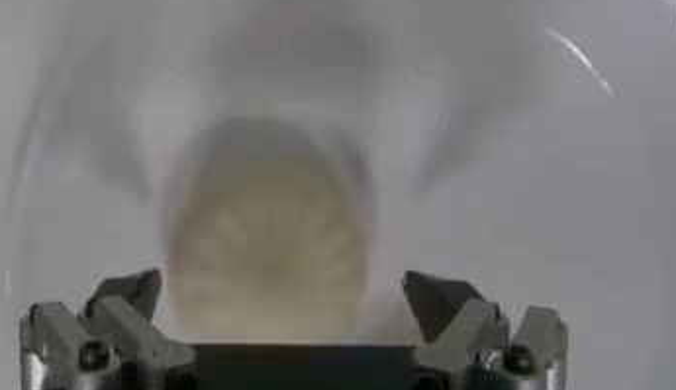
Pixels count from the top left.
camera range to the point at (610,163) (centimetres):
29.4
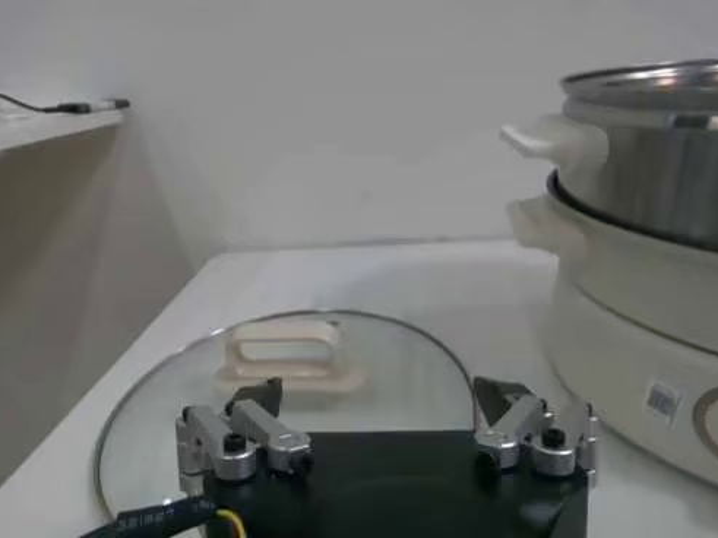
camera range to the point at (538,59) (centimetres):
57.6
